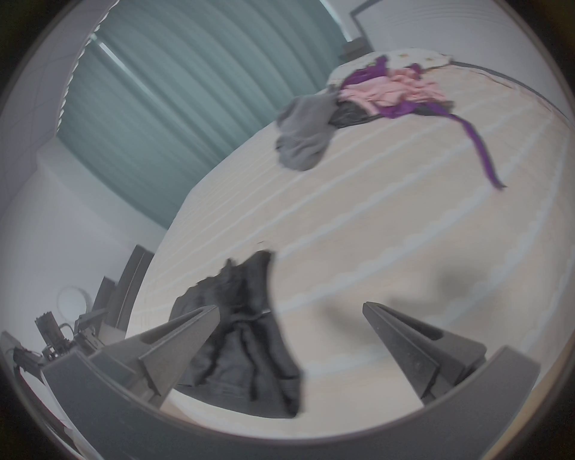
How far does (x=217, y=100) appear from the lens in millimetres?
1051

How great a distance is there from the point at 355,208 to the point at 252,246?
18.7 cm

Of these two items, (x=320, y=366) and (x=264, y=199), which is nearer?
(x=320, y=366)

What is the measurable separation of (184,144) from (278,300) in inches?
71.14

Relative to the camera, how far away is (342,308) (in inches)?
5.62

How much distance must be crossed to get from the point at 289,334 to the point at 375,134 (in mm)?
375

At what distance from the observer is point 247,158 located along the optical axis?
2.269ft

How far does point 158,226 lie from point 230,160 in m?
2.05

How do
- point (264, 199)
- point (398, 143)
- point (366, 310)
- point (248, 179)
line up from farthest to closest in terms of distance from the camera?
point (248, 179) → point (264, 199) → point (398, 143) → point (366, 310)

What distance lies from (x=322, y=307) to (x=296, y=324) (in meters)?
0.04

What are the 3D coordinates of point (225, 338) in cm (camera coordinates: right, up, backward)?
(-8.3, -14.5, -17.5)

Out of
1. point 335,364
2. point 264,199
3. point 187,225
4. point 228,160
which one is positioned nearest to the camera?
point 335,364

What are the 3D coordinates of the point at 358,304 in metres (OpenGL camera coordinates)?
(0.070, -0.073, -0.136)

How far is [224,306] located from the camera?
20.4cm

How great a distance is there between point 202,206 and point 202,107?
44.74 inches

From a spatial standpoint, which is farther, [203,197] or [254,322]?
[203,197]

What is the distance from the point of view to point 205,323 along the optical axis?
73mm

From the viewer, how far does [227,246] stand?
33.2 cm

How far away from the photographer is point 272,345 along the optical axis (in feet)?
0.49

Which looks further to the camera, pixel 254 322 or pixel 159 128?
pixel 159 128

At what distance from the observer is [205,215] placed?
0.56 meters

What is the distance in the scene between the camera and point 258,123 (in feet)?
4.15

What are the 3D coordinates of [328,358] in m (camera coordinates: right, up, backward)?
(0.040, -0.123, -0.120)
